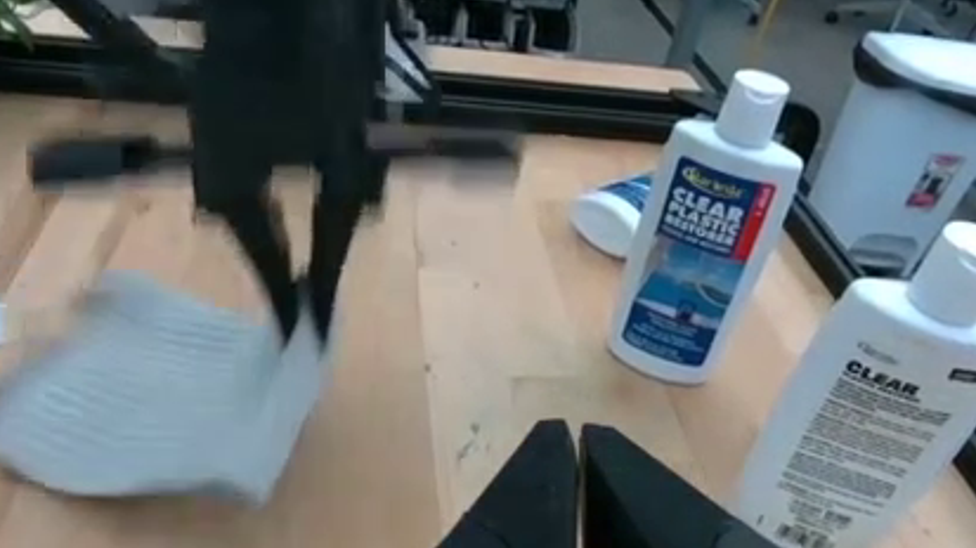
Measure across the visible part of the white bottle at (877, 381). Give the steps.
Physical span ≈ 7.3 cm
Edge pixels: (813, 338), (964, 439)
Span in pixels = √((964 - 813)² + (439 - 338)²) = 182 px
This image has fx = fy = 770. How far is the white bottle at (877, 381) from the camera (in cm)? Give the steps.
Distance from the camera = focal length · physical span / span in pixels = 770 · 7.3 / 182 = 30.9 cm
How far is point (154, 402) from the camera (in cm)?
38.5
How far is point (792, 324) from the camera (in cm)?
52.5
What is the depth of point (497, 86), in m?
0.711
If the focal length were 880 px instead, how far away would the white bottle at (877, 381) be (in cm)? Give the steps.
Distance from the camera = focal length · physical span / span in pixels = 880 · 7.3 / 182 = 35.3 cm
